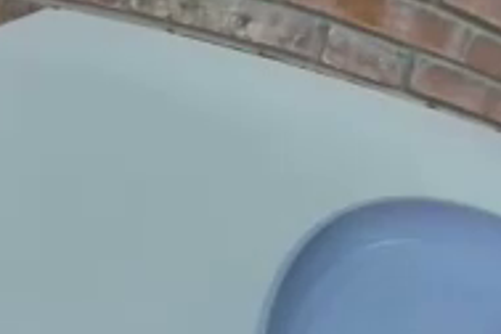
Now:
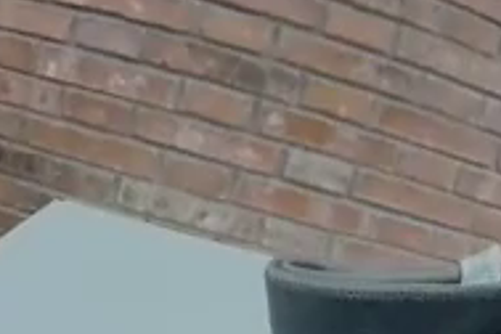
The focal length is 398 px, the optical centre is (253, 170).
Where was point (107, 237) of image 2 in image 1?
[117, 42]
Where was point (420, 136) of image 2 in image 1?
out of view
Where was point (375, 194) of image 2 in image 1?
[470, 2]
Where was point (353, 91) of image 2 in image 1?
out of view
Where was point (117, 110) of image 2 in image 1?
out of view
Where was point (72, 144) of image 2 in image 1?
out of view
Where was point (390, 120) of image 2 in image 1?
out of view
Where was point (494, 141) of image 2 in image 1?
out of view
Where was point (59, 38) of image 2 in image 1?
out of view
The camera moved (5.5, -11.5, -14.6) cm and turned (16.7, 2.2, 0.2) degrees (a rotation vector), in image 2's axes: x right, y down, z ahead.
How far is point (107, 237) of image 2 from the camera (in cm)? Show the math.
Match in image 1: (117, 42)
Lens distortion: too large to triangulate
Depth ≈ 57.1 cm
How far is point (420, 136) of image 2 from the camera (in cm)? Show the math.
Match in image 1: out of view, so can't triangulate
Depth ≈ 63.1 cm
